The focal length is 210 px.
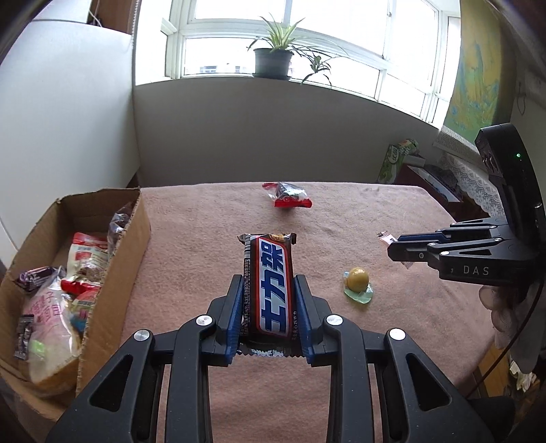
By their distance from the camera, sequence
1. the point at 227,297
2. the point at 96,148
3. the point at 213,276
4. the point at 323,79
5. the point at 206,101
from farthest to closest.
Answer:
the point at 323,79 → the point at 206,101 → the point at 96,148 → the point at 213,276 → the point at 227,297

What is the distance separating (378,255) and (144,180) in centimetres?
82.2

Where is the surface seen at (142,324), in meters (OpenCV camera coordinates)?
(-0.116, 0.090, 0.152)

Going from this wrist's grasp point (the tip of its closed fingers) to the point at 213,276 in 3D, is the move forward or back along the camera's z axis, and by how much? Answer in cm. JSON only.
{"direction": "forward", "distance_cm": 8.0}

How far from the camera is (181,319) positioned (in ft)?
0.539

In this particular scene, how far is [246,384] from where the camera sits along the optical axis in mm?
129

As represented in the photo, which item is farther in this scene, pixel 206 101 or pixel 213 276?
pixel 206 101

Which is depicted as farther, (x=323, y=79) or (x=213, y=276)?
(x=323, y=79)

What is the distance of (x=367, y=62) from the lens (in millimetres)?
1140

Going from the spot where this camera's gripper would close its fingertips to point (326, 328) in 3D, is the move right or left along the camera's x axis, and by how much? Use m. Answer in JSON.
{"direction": "right", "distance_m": 0.023}

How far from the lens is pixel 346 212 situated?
32.9cm

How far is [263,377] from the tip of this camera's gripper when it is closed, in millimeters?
84

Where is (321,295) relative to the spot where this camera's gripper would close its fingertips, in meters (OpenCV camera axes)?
(0.055, 0.036, 0.074)

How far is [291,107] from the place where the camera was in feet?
2.206

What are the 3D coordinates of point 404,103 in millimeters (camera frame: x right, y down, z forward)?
(1282, -1167, 1422)

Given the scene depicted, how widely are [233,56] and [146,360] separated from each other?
1.546 meters

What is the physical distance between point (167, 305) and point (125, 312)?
0.046 metres

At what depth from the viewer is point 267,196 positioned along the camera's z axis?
0.336m

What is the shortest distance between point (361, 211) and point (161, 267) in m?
0.314

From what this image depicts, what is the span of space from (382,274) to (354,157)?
76.9cm

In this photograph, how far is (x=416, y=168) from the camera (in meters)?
0.802

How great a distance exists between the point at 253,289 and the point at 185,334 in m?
0.047

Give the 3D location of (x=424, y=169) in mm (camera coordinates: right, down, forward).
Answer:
(789, -294, 829)

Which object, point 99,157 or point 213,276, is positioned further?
point 99,157

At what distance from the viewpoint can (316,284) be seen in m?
0.216

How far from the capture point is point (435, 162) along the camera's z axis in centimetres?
95.7

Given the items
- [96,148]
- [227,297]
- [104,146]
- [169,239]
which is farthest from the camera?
[104,146]
